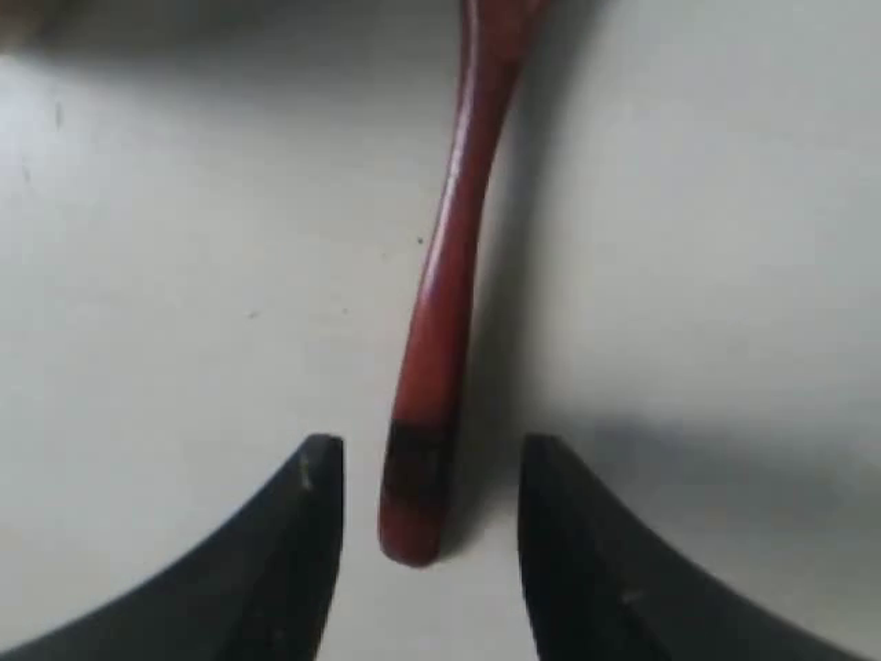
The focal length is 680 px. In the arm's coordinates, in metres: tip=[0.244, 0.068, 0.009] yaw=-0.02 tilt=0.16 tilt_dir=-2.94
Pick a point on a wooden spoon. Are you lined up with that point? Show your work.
Wooden spoon: pixel (497, 26)
Where the gripper would land: (444, 444)
Offset right in the picture: about 0.006 m
Offset up in the picture: about 0.074 m
Picture right, in the arm's axes = (cos(yaw), sin(yaw)) = (cos(-0.02), sin(-0.02)) = (1.000, -0.020)
Picture up, in the arm's axes = (-sin(yaw), cos(yaw)) = (0.020, 1.000)
Move = offset right * picture right + offset up * picture up = 0.006 * (1.000, -0.020) + 0.074 * (0.020, 1.000) = (0.007, 0.074) m
Target = tip + move = (0.244, 0.068) + (0.007, 0.074) = (0.251, 0.142) m
Distance to move = sqrt(0.007^2 + 0.074^2) = 0.074 m
Lined up (within 0.02 m)? 0.074 >= 0.02, so no
